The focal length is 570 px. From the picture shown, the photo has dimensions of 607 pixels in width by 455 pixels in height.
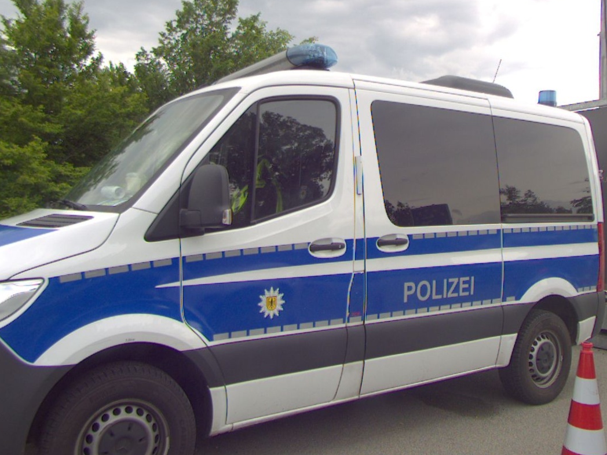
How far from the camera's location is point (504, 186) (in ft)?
13.4

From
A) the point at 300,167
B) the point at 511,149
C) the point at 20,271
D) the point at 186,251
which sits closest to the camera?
the point at 20,271

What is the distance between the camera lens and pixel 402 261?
11.9 feet

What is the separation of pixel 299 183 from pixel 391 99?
0.80m

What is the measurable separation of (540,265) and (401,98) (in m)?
1.73

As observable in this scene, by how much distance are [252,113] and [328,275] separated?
1784mm

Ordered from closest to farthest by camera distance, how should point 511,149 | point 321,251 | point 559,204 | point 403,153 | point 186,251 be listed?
point 186,251 < point 321,251 < point 403,153 < point 511,149 < point 559,204

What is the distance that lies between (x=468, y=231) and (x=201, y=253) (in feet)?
6.65

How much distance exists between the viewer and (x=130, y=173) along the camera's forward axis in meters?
3.19

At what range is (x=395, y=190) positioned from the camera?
352cm

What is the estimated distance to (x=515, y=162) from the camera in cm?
418

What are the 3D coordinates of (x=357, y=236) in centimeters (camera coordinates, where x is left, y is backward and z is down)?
(-32, -342, 5)

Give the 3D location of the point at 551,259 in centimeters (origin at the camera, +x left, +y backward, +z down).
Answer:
(-195, -447, 24)

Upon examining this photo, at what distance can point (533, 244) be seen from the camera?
4357mm

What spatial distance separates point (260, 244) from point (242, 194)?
64.2 inches

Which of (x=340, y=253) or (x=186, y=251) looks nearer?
(x=186, y=251)

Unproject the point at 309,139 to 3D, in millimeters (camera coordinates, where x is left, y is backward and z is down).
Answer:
(-32, -3402, -507)

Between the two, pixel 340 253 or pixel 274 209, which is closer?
pixel 340 253

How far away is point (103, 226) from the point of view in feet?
8.84

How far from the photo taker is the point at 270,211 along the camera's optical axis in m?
4.37

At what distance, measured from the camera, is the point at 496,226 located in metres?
4.09

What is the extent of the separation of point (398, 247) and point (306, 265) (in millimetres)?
733

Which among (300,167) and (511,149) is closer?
(300,167)
